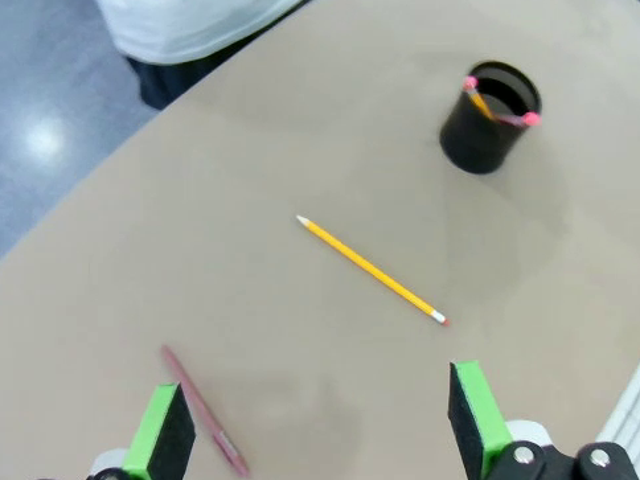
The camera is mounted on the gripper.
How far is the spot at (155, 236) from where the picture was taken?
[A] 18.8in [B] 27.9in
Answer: [A]
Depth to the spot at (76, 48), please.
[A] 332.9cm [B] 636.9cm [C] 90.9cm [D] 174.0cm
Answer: [D]
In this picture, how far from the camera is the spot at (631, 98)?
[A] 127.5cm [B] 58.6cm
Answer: [B]
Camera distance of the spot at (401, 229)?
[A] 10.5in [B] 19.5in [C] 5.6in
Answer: [B]
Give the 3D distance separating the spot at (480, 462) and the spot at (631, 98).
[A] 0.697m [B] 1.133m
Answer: [A]
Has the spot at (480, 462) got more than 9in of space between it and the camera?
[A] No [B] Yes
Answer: [A]
